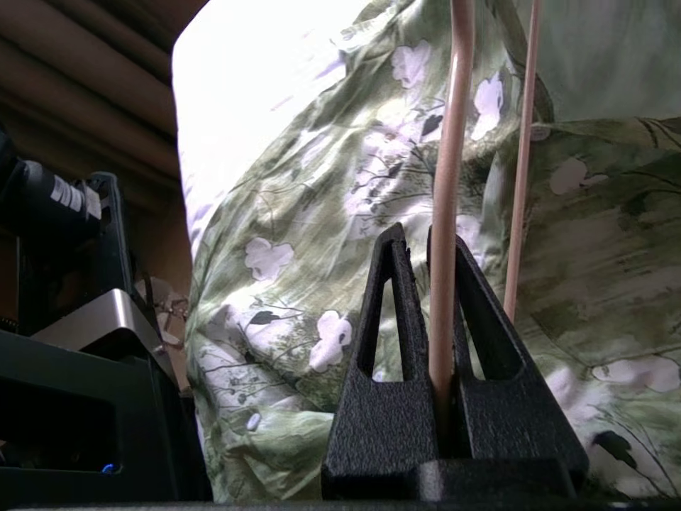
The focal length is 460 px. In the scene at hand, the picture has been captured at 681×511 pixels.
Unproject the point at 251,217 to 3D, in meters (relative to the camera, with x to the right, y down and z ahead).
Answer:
(-0.083, -0.036, 0.441)

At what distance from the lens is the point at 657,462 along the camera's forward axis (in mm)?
193

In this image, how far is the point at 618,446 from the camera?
19.9cm

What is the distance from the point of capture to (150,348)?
523mm

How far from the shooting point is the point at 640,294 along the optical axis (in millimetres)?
241

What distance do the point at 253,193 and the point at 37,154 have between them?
3.800 ft

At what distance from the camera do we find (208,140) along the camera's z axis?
1.883ft

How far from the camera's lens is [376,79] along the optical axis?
41.7 cm

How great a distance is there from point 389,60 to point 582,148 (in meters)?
0.219

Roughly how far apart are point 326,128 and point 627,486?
35.7 centimetres

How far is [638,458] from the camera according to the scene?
0.638 ft

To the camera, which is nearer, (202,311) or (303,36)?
(202,311)

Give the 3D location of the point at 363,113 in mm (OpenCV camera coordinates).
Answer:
(22, -130, 419)

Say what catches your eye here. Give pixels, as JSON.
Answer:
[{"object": "hanger", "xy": [450, 178]}]

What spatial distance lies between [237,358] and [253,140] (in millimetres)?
235

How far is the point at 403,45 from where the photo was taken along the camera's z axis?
0.410 metres

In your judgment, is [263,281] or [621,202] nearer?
[621,202]

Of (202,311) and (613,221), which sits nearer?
(613,221)
